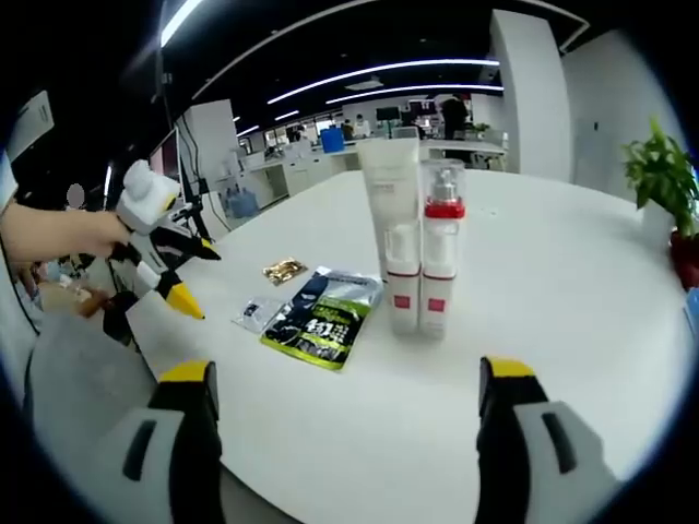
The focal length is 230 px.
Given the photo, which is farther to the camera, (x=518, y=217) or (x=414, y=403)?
(x=518, y=217)

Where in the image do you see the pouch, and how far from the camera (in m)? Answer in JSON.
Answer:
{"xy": [322, 316], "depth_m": 0.270}

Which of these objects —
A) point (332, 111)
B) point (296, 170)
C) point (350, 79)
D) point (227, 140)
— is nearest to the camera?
point (296, 170)

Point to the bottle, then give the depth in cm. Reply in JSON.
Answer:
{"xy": [439, 255], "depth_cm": 16.8}

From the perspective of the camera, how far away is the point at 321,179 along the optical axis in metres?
2.728

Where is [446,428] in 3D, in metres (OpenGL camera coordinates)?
(0.078, -0.133, -0.132)

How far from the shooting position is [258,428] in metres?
0.154

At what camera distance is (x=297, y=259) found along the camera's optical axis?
16.39 inches

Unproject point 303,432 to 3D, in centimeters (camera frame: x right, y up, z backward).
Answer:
(-3.8, -14.6, -15.1)

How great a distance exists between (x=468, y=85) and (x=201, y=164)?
5957mm

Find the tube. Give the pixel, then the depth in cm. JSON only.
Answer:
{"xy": [388, 207], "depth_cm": 21.3}

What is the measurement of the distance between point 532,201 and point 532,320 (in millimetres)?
498

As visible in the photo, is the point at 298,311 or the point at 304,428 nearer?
the point at 304,428

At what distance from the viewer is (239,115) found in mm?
4132

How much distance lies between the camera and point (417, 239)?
0.579 ft

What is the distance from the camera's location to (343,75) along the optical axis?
3600 millimetres

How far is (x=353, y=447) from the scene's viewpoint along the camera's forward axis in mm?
135

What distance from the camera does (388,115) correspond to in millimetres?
4403

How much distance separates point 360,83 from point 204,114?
3.448m

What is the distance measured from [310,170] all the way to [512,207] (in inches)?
103.24
